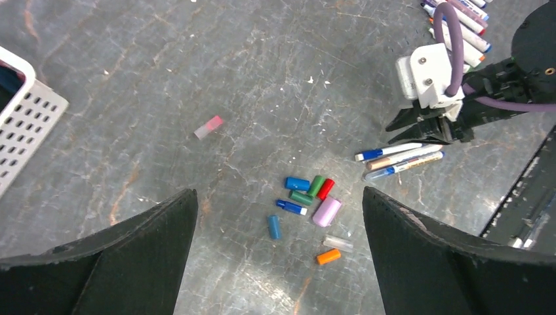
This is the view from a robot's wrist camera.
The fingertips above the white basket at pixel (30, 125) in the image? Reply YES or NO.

NO

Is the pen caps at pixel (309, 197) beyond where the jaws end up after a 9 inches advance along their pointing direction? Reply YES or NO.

NO

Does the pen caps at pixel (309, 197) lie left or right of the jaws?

right

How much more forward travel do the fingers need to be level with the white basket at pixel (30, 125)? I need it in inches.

5.8 inches

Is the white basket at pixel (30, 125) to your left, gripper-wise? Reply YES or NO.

YES

